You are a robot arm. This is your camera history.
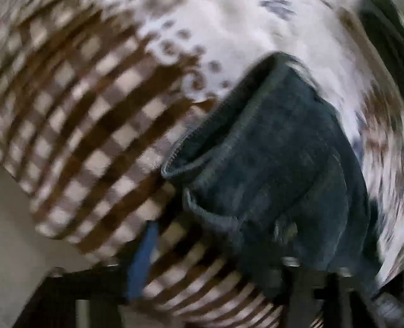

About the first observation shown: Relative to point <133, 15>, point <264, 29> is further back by 2 inches.
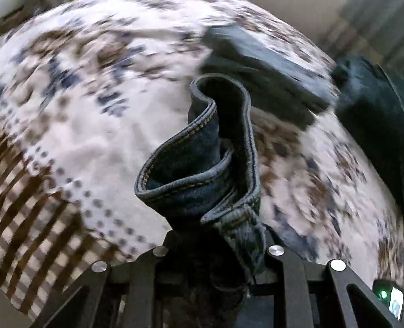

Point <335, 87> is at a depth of 35 inches.
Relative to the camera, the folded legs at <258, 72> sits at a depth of 15 inches.
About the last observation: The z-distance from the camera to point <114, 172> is 11 inches.
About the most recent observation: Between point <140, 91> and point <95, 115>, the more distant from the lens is point <140, 91>.
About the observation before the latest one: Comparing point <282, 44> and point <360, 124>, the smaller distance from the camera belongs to point <282, 44>.
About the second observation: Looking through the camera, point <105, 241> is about 9 inches away.
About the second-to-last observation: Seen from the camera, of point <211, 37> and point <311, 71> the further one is point <311, 71>.
